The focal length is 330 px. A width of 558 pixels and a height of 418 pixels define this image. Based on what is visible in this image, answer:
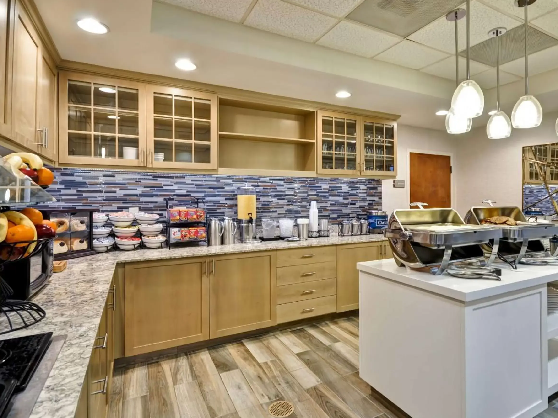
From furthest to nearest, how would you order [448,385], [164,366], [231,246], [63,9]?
[231,246], [164,366], [63,9], [448,385]

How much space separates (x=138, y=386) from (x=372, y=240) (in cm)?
245

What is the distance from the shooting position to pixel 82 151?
275 cm

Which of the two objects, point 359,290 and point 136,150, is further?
point 136,150

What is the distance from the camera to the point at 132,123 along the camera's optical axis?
2.88 meters

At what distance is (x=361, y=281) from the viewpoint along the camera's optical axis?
2.06m

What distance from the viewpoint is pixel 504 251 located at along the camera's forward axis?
6.66 feet

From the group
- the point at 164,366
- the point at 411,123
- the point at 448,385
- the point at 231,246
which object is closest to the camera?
the point at 448,385

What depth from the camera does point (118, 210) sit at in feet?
10.3

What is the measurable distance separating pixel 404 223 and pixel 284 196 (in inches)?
80.2

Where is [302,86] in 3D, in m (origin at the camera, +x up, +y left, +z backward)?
(1.18, -0.24, -3.09)

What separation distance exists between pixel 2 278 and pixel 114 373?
4.95ft

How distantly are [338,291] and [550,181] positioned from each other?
9.78 ft

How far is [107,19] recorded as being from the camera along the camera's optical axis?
2.04m

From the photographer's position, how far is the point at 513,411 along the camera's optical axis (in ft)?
5.16

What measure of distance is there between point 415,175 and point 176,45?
363cm

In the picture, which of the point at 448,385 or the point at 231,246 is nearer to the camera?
the point at 448,385

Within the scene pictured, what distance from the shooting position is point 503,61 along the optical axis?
2912 millimetres

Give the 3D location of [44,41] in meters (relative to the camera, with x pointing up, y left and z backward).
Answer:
(1.07, 1.48, -2.21)

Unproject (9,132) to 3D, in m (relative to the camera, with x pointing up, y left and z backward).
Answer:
(0.36, 1.23, -1.63)

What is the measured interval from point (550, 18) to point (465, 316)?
2.37 meters

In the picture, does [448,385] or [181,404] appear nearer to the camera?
[448,385]

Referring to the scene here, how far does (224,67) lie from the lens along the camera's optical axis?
8.87 ft
